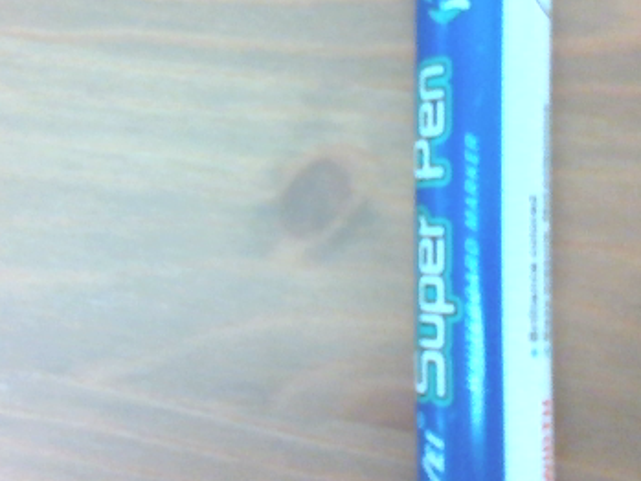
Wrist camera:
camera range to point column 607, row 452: 6.1 inches
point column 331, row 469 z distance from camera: 6.1 inches
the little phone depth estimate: no little phone in this image
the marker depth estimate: 5.4 inches
